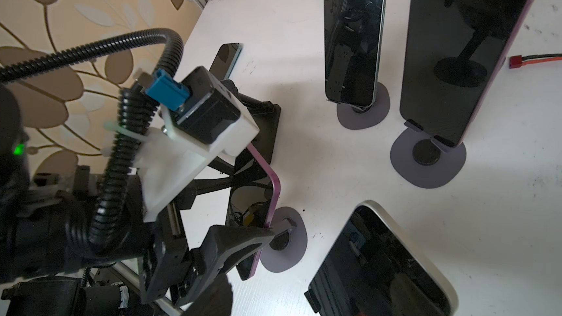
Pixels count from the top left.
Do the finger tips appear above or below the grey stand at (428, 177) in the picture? below
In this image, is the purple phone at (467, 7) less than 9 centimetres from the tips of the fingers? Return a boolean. false
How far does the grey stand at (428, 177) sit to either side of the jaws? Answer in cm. right by 14.7
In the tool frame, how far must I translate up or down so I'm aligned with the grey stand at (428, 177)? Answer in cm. down by 5.0
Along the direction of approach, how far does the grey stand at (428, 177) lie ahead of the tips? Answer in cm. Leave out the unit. 17.5
